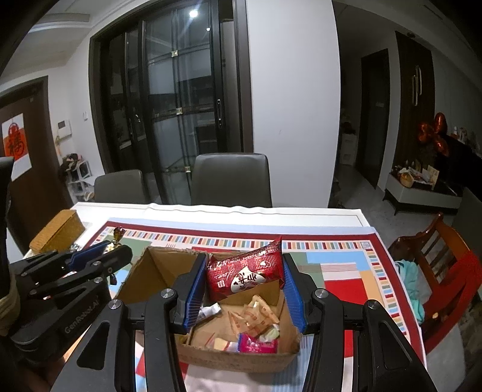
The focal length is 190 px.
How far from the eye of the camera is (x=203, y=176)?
0.89 metres

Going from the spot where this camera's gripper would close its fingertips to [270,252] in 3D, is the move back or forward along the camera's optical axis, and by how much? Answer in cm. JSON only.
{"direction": "back", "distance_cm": 2.3}

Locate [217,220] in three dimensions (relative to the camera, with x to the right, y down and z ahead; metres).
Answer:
(-0.085, 0.040, 0.599)

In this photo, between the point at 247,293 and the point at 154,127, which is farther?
the point at 154,127

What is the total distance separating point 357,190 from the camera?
2.24 metres

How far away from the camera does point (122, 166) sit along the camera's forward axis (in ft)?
5.79

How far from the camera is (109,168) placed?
1.59 meters

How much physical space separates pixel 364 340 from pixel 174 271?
312mm

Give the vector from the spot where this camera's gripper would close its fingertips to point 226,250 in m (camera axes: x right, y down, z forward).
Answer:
(-0.046, 0.074, 0.352)

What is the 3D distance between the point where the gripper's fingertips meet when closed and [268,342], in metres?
0.22

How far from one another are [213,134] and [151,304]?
1.45 m

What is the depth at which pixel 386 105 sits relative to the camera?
66.83 inches

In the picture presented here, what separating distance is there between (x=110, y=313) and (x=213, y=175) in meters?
0.85

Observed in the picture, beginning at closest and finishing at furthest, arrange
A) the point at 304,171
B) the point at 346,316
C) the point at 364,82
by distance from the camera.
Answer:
the point at 346,316 < the point at 304,171 < the point at 364,82

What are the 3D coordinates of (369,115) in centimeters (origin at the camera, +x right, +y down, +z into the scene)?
(205.9, -151.1, 226.7)

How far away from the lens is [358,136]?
8.635ft

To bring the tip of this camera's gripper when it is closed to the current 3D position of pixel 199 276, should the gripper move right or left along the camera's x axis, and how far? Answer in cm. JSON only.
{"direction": "left", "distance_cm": 2.4}

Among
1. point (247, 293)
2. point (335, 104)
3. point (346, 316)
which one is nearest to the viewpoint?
point (346, 316)

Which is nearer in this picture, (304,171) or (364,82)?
(304,171)

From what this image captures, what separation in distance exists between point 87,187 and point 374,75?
414.7 cm

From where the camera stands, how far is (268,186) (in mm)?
843

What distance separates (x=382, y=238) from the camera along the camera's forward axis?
142.5 cm

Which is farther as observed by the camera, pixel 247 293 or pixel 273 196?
pixel 273 196

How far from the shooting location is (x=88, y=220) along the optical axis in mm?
632

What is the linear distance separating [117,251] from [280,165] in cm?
126.7

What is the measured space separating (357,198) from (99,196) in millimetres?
2582

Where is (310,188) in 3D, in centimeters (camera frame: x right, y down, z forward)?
(50.8, -14.9, 134.8)
